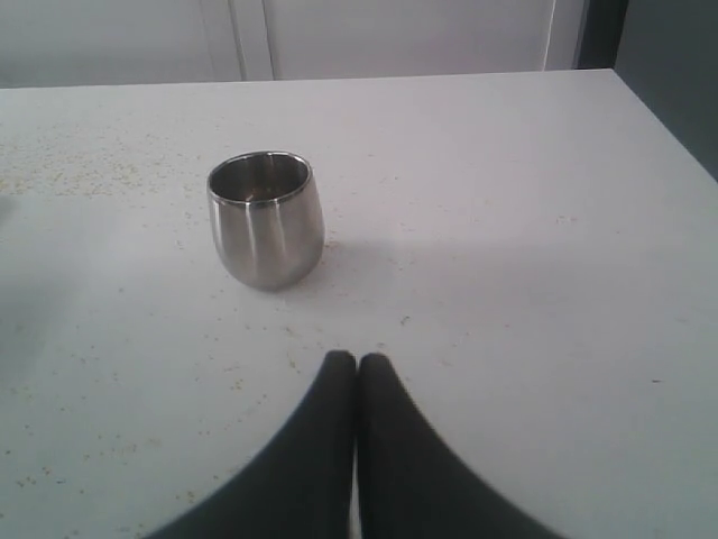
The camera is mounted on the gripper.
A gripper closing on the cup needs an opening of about 74 millimetres.
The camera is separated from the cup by 353 millimetres.
